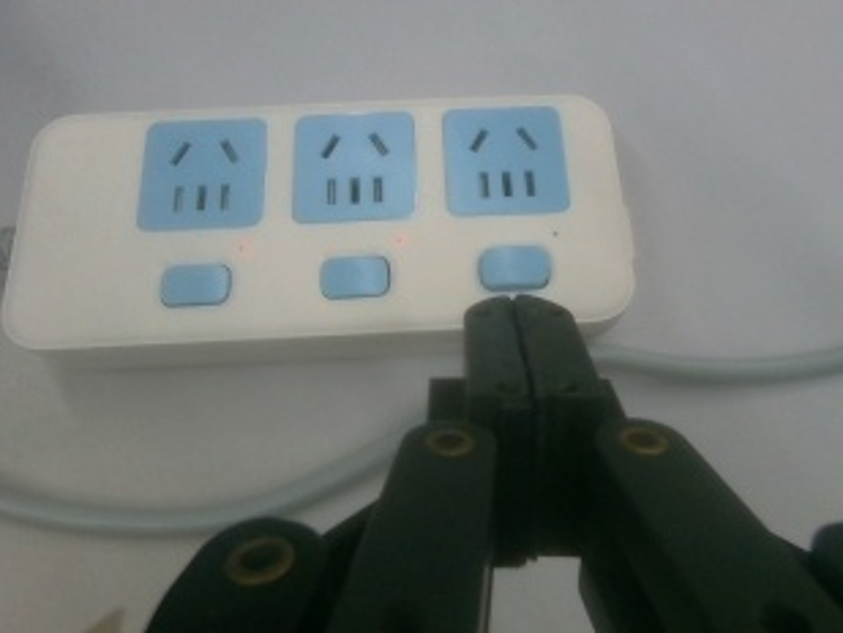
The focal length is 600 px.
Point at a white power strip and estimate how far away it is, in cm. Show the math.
Pixel: (320, 236)
Opposite edges: (14, 241), (630, 214)
Apparent span = sqrt((630 - 14)^2 + (241 - 214)^2) = 617 px
Actual span: about 16.7 cm
Depth = focal length * actual span / apparent span = 600 * 16.7 / 617 = 16.2 cm
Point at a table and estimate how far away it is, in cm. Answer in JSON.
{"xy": [767, 88], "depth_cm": 21.0}
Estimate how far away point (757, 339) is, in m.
0.185
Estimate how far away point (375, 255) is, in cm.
15.9
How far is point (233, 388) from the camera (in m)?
0.176
